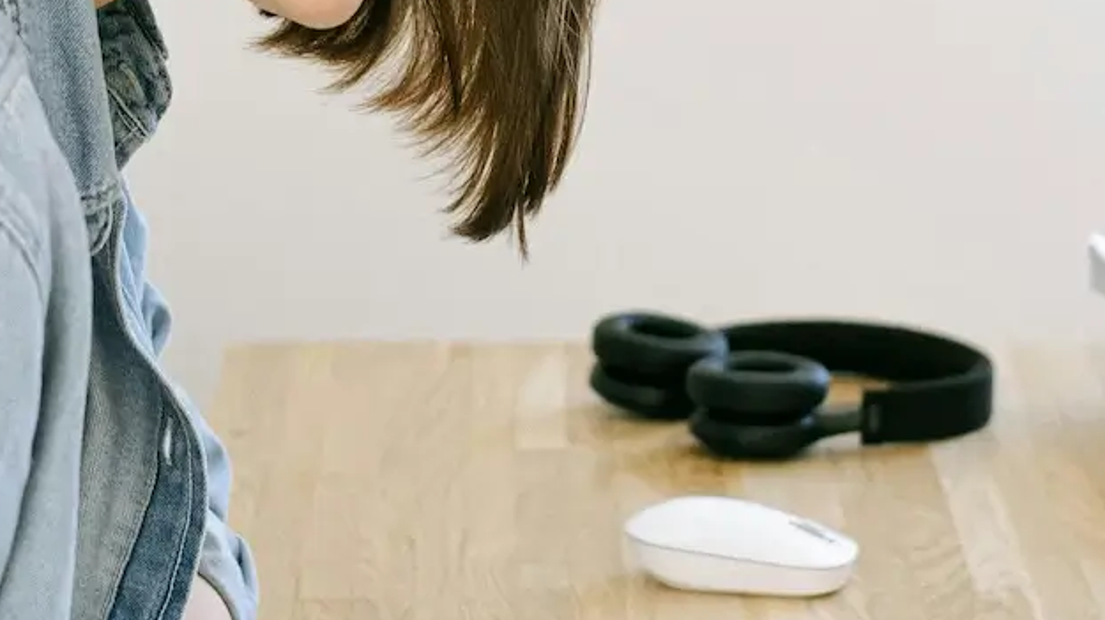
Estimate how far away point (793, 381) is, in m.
1.691
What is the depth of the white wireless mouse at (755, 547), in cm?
143.4
